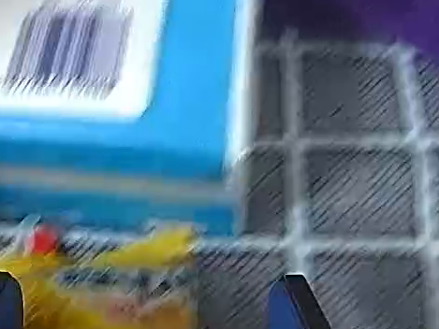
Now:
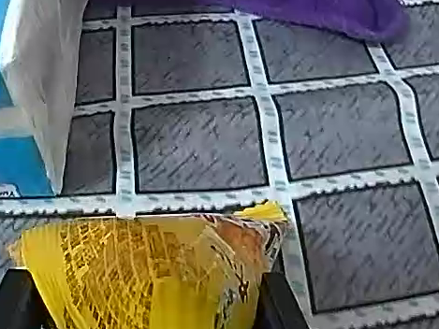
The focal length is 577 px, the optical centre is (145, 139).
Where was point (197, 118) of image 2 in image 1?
[363, 167]
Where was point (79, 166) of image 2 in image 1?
[257, 207]
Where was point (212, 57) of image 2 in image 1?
[374, 99]
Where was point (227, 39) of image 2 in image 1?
[387, 80]
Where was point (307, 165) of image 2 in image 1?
out of view
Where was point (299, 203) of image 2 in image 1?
out of view
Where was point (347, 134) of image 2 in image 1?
out of view
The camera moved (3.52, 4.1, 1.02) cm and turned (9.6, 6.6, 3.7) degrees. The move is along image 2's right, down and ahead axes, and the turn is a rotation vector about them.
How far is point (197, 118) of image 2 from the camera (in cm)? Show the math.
Same point in image 1: (363, 167)
Lens distortion: too large to triangulate
Depth ≈ 17.0 cm
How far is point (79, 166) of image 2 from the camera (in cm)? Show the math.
Same point in image 1: (257, 207)
Lens distortion: small
With the camera's turn undone = (257, 207) rotated by (-9.6, -6.6, -3.7) degrees = (199, 301)
Parallax in y = 301 - 166 = 135 px
Pixels from centre = 301 - 139 = 162 px
Depth = (focal length * move down - pixels from centre * move ahead) / parallax = (577 * 4.1 - 162 * 1.02) / 135 = (2365.7 - 165.24) / 135 = 2200.46 / 135 = 16.3 cm
